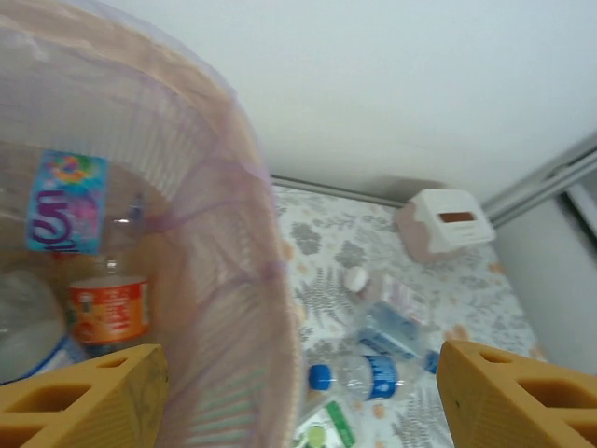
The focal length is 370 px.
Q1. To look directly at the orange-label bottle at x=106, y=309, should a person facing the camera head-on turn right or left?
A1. right

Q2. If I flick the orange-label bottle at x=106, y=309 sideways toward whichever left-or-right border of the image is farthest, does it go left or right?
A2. right

